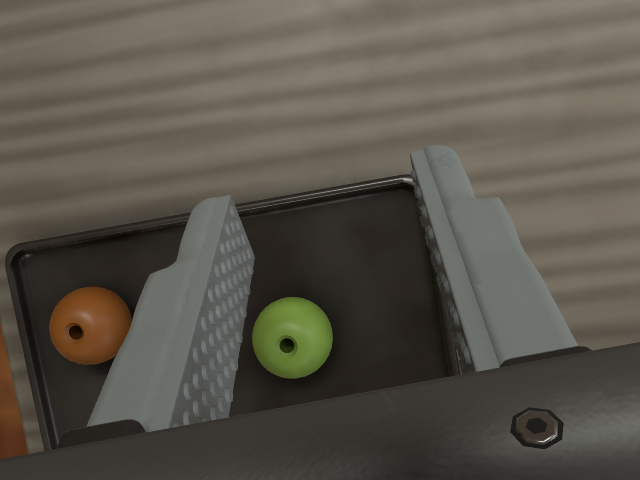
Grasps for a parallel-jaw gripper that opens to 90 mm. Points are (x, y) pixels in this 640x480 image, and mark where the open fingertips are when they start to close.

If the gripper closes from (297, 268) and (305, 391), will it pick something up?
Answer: Yes

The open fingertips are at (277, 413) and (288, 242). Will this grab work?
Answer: Yes

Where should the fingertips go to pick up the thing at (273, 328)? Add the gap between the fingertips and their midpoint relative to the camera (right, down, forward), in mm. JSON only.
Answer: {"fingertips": [[244, 294], [351, 367]], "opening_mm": 55, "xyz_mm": [-9, 38, 255]}

